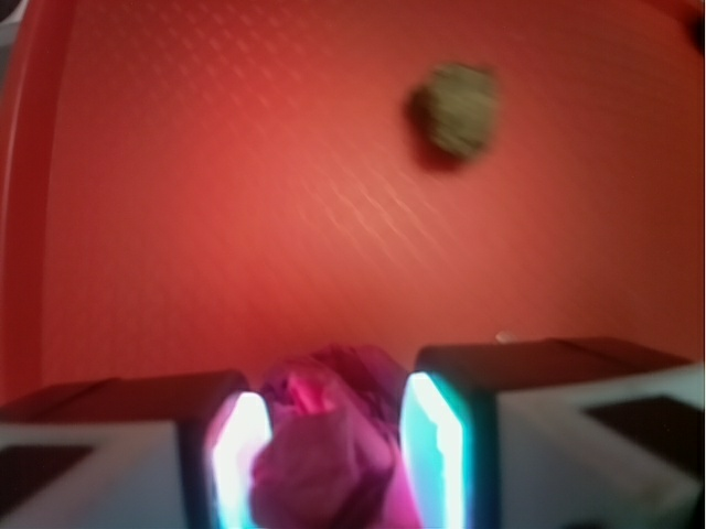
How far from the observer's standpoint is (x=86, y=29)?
14.0 cm

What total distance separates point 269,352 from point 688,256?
201 millimetres

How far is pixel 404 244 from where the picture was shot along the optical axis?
151mm

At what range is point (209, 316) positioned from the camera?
149mm

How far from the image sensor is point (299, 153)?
0.484 feet

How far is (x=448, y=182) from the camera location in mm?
151

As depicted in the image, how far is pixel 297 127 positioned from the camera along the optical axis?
0.482 ft

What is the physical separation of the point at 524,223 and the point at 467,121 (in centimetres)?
5.4

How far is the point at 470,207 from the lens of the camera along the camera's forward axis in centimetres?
15.2

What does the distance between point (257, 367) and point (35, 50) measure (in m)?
0.158

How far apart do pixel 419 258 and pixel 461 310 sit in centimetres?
2.9

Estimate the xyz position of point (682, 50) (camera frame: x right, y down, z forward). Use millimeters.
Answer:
(173, -109, 152)

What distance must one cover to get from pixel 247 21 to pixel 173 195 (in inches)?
3.06

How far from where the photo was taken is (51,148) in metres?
0.141

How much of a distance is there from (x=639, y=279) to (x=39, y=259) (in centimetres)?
26.2

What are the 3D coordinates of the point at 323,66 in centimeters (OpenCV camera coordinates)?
(-0.5, -8.3, 14.6)

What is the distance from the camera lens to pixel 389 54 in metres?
0.147

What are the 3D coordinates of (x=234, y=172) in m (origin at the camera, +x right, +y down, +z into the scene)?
(-0.041, -0.040, 0.147)
